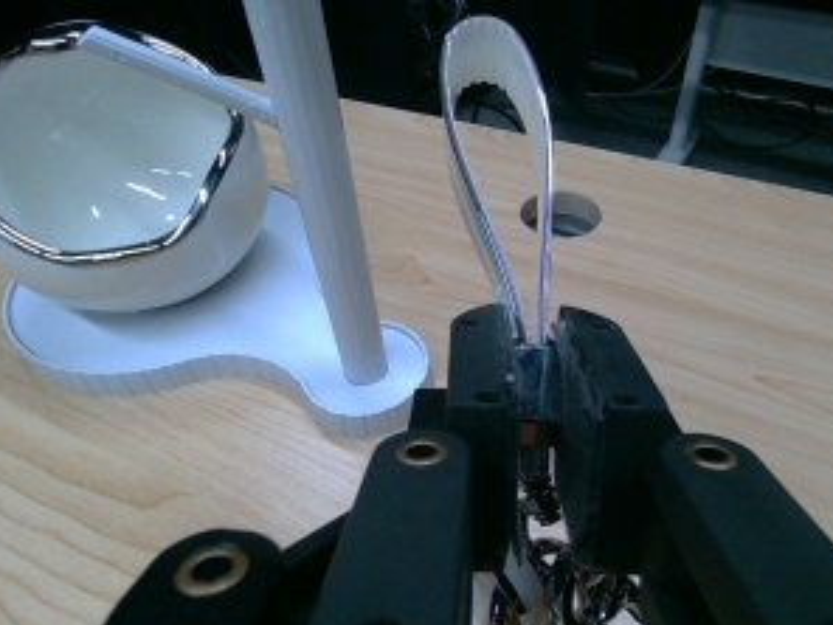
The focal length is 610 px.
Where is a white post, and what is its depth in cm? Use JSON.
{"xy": [288, 32], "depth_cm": 16.0}
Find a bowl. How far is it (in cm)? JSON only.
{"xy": [102, 167], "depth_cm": 31.7}
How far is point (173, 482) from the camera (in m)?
0.254
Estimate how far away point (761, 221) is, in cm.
37.0
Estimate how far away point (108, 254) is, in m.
0.252
